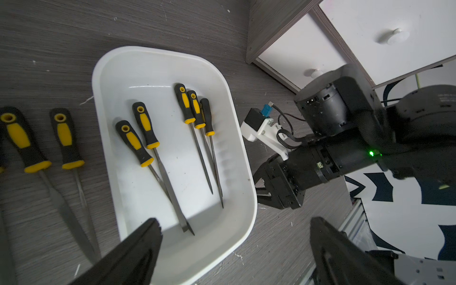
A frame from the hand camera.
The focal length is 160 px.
| the white storage box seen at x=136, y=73 depth (from camera) | 208 mm |
| the black-and-yellow-handled steel file seen at x=140, y=111 from fingertips, gripper axes | 124 mm to the left, 20 mm up, 145 mm forward |
| the white storage box offset left or right of the jaws | 125 mm to the left |
